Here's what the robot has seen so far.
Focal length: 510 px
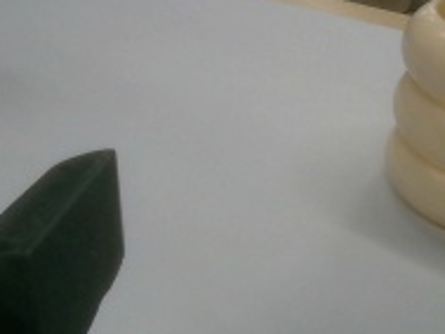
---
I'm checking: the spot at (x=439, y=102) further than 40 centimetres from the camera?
No

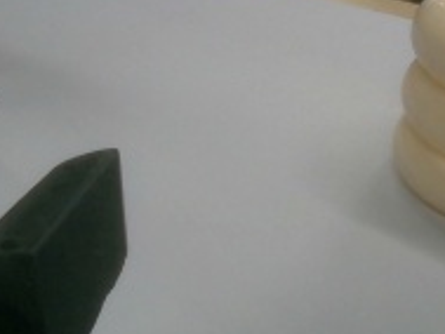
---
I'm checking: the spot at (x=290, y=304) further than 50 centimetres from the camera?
No

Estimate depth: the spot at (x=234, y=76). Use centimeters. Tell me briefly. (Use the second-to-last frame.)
40.2 centimetres, roughly.

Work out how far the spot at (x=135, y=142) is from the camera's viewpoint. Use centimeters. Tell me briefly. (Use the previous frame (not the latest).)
It's roughly 33.7 centimetres from the lens.

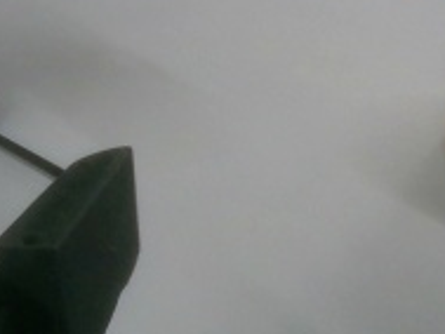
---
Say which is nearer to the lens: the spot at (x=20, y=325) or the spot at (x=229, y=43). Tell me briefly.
The nearer one is the spot at (x=20, y=325).

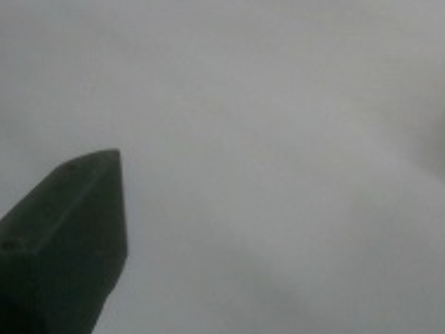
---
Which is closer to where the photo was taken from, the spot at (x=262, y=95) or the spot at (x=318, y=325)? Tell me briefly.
The spot at (x=318, y=325) is nearer.

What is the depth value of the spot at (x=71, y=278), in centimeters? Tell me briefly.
7.7 centimetres, roughly.

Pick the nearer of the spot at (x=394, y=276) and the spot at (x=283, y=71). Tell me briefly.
The spot at (x=394, y=276) is closest.

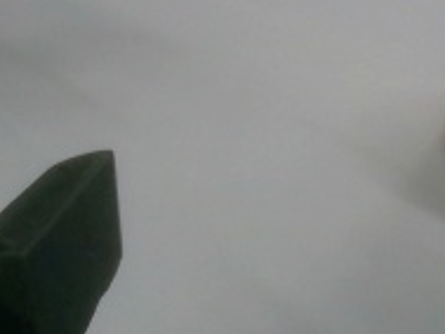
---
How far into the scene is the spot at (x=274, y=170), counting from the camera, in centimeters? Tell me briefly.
I'd estimate 26.7 centimetres.

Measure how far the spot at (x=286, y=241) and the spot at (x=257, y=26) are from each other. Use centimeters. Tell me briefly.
approx 21.1 centimetres

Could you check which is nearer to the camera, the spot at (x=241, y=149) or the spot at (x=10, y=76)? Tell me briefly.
Should be the spot at (x=241, y=149).

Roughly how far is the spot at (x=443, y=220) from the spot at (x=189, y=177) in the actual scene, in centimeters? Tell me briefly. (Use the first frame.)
About 14.2 centimetres, straight-line.

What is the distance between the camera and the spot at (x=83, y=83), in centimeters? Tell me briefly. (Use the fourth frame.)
Somewhere near 28.4 centimetres.

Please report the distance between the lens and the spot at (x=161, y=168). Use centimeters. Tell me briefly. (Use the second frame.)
Close to 30.1 centimetres.

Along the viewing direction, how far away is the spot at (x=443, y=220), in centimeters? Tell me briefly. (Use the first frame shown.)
Roughly 24.9 centimetres from the viewpoint.

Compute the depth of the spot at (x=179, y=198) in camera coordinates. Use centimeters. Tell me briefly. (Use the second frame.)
The spot at (x=179, y=198) sits about 28.0 centimetres away.

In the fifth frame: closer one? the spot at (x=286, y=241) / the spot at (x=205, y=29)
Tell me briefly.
The spot at (x=286, y=241) is the nearer one.

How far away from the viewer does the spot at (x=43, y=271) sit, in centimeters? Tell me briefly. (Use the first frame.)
About 6.8 centimetres from the camera.

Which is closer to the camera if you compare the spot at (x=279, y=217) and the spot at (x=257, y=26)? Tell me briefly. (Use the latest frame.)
The closer one is the spot at (x=279, y=217).

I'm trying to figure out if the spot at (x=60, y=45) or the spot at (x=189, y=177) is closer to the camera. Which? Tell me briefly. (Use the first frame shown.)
It's the spot at (x=189, y=177).

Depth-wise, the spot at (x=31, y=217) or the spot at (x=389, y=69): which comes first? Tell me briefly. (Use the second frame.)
The spot at (x=31, y=217) sits closer.

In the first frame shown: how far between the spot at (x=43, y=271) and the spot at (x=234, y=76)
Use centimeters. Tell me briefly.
Around 34.6 centimetres.

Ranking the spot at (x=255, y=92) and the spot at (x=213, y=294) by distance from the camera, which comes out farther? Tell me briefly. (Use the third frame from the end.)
It's the spot at (x=255, y=92).

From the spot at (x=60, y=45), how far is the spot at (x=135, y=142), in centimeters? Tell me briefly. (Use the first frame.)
Around 17.8 centimetres.

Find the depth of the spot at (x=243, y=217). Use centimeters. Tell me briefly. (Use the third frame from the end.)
24.4 centimetres, roughly.

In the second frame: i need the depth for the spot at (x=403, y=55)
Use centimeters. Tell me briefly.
39.7 centimetres or so.

